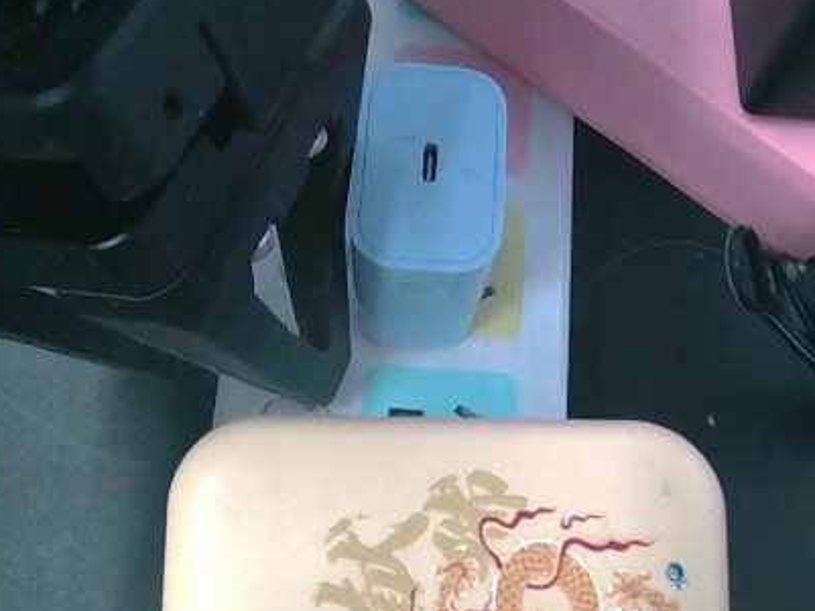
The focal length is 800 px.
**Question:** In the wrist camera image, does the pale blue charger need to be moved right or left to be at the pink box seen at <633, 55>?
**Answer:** Right.

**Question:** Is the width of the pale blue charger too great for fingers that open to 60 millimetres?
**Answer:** Nope.

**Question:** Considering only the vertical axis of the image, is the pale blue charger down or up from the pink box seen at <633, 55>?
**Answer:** Down.

